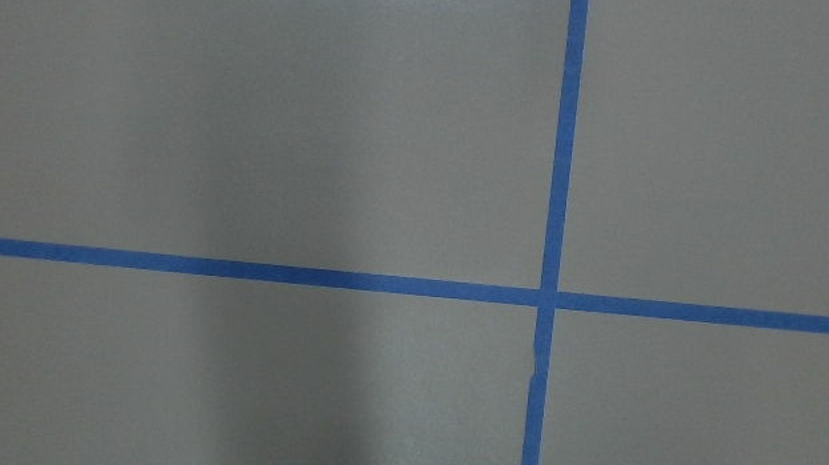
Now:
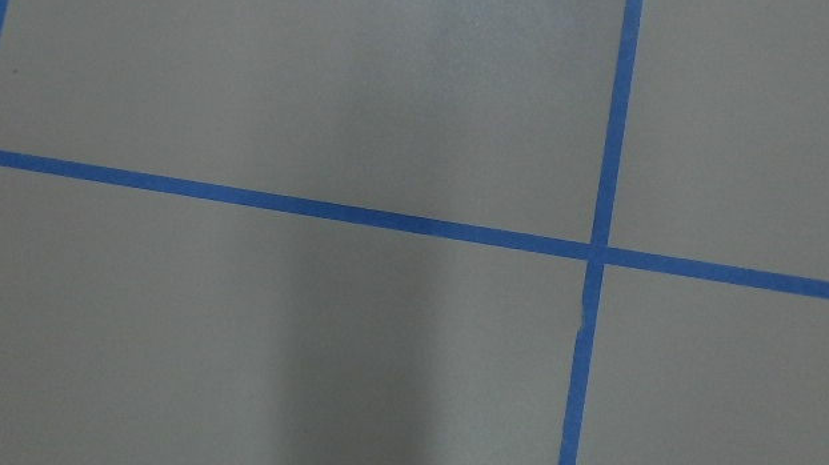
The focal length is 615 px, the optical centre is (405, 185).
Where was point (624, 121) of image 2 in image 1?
[569, 162]
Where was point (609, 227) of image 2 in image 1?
[559, 272]
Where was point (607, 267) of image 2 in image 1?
[558, 311]
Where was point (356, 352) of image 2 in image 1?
[306, 416]
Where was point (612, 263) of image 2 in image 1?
[564, 307]
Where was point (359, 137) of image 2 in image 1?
[292, 193]
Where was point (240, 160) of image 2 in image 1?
[164, 224]
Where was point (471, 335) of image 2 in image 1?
[423, 390]
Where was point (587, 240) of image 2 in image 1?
[535, 286]
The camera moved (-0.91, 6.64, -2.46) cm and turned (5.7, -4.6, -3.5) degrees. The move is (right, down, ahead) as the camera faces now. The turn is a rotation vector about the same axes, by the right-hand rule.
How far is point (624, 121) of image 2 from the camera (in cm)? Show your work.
In image 1: (569, 162)
Lens distortion: small
Corrected for the turn = (569, 162) rotated by (-5.7, 4.6, 3.5) degrees = (623, 235)
Shift in y = 235 − 121 = 114 px
Pixels from centre = 235 − 185 = 50 px
Depth = (focal length × move down − pixels from centre × move ahead) / shift = (615 × 6.64 − 50 × (-2.46)) / 114 = (4083.6 − (-123)) / 114 = 4206.6 / 114 = 36.9 cm
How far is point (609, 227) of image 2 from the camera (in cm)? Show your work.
In image 1: (559, 272)
Lens distortion: small
Corrected for the turn = (559, 272) rotated by (-5.7, 4.6, 3.5) degrees = (609, 350)
Shift in y = 350 − 227 = 123 px
Pixels from centre = 350 − 185 = 165 px
Depth = (focal length × move down − pixels from centre × move ahead) / shift = (615 × 6.64 − 165 × (-2.46)) / 123 = (4083.6 − (-405.9)) / 123 = 4489.5 / 123 = 36.5 cm
